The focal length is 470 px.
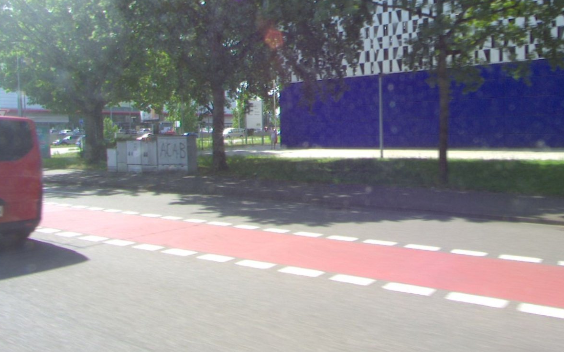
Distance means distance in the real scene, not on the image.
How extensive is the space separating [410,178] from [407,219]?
6.33m

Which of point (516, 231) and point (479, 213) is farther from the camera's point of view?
point (479, 213)

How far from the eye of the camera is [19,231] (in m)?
8.15

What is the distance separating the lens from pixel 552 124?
77.2 feet

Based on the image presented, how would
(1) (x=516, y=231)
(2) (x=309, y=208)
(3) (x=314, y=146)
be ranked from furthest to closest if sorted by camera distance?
(3) (x=314, y=146) > (2) (x=309, y=208) > (1) (x=516, y=231)

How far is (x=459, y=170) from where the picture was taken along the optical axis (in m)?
16.6

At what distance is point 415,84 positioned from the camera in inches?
1130

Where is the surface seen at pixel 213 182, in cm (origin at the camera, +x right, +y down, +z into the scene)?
(-238, 19, 1753)

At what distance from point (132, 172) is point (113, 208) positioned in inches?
444

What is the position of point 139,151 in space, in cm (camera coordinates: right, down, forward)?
(-642, -112, 2275)

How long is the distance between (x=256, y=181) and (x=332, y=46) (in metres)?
5.56

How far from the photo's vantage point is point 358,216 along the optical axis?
1004 cm

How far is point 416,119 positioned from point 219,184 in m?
16.6

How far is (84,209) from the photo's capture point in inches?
462

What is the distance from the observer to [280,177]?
17.6 metres

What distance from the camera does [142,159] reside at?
74.2 feet

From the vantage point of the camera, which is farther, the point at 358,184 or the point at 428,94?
the point at 428,94

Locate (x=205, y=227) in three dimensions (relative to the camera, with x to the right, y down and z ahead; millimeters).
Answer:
(-1364, 893, 9006)

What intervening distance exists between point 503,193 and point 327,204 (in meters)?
4.82

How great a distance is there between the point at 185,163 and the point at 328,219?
39.7 feet

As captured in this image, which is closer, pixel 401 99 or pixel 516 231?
pixel 516 231

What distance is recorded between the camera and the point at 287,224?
9.16 m

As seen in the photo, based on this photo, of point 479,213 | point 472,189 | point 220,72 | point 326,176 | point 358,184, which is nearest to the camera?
point 479,213
